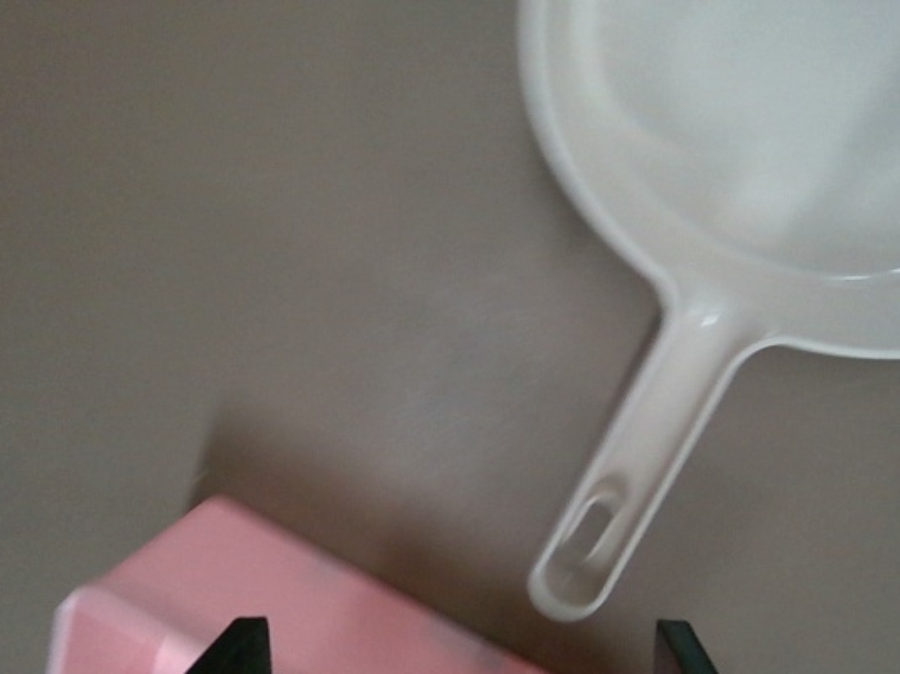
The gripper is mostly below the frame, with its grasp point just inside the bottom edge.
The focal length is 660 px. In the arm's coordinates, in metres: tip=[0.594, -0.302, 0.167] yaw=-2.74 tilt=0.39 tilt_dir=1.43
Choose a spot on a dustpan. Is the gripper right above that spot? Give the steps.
Dustpan: pixel (803, 135)
Where the gripper would land: (554, 397)
Offset right in the picture ≈ 0.095 m
Offset up in the picture ≈ 0.116 m
Picture right, in the arm's axes = (cos(yaw), sin(yaw)) = (cos(-2.74), sin(-2.74)) = (-0.920, -0.391)
Picture up, in the arm's axes = (-sin(yaw), cos(yaw)) = (0.391, -0.920)
Move = offset right × picture right + offset up × picture up = 0.095 × (-0.920, -0.391) + 0.116 × (0.391, -0.920) = (-0.042, -0.144) m
New position = tip + move = (0.594, -0.302) + (-0.042, -0.144) = (0.552, -0.446) m
Distance to move = √((-0.042)² + (-0.144)²) = 0.150 m
Lined up (within 0.02 m)? 0.150 ≥ 0.02, so no
